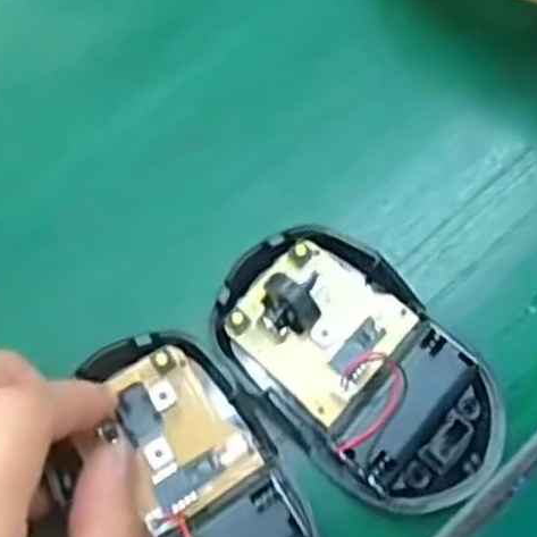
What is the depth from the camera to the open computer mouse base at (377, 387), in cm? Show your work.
Opposite edges: (245, 253), (474, 495)
True span parallel to the image plane ≈ 10.4 cm
Span in pixels = √((474 − 245)² + (495 − 253)²) = 333 px
Focal length ≈ 820 px
Depth = focal length × true span ÷ span in pixels = 820 × 10.4 ÷ 333 = 25.6 cm
